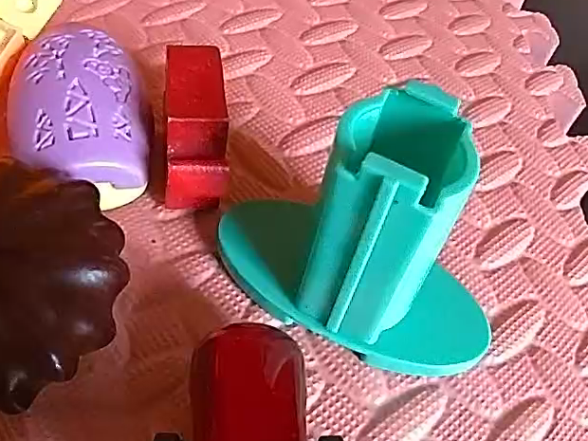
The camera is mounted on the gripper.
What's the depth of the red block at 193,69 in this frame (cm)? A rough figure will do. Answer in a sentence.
The camera's distance to the red block at 193,69 comes out to 15 cm.

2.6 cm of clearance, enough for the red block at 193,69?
yes

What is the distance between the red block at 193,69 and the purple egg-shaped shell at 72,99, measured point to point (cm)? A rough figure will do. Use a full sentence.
The distance of the red block at 193,69 from the purple egg-shaped shell at 72,99 is about 3 cm.

